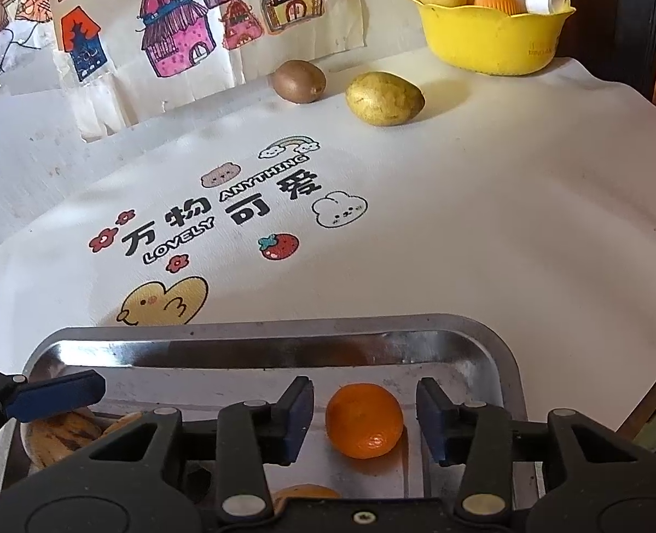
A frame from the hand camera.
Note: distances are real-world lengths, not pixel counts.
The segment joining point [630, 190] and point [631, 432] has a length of 21 cm.
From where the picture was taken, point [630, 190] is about 27 cm away.
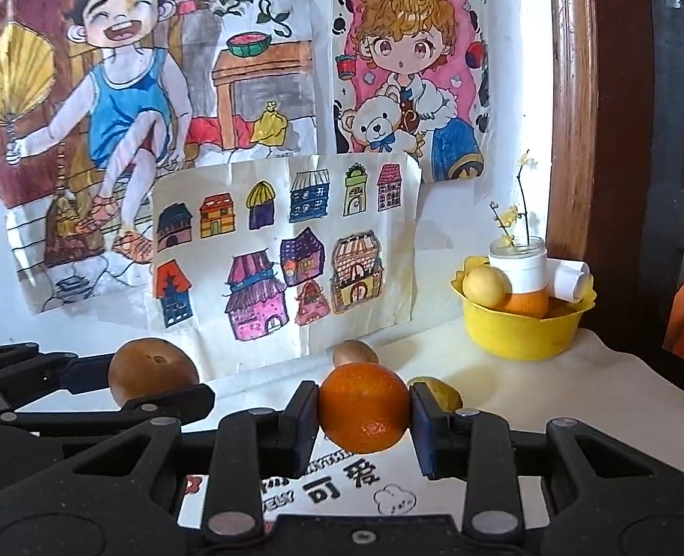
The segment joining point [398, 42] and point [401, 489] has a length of 53 cm.
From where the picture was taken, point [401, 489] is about 42 cm away.
